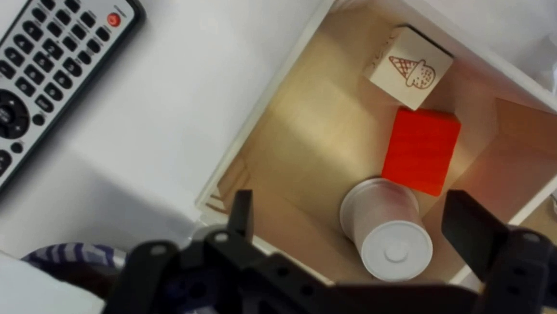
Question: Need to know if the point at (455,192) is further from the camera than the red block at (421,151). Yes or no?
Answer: no

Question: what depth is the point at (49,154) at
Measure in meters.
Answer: Roughly 0.25 m from the viewpoint.

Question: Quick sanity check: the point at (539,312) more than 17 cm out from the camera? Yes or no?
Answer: no

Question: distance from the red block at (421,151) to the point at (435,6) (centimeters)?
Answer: Roughly 8 cm.

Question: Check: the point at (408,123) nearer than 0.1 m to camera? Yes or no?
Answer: no

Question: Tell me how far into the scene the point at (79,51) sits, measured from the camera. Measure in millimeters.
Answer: It's about 202 mm away.

